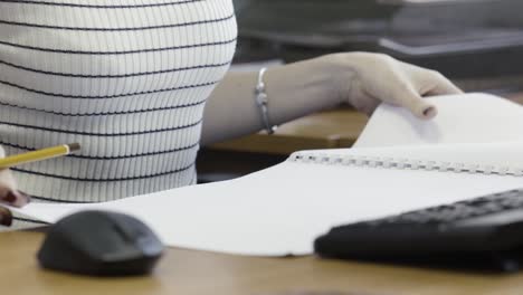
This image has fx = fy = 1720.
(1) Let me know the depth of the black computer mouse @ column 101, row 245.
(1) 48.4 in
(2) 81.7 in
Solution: 1
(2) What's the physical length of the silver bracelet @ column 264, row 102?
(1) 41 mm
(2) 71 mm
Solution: 2
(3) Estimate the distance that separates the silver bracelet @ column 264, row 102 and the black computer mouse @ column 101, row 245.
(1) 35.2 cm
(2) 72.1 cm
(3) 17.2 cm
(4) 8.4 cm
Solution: 2
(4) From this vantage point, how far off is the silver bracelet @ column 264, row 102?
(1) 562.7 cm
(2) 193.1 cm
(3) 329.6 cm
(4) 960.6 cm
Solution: 2
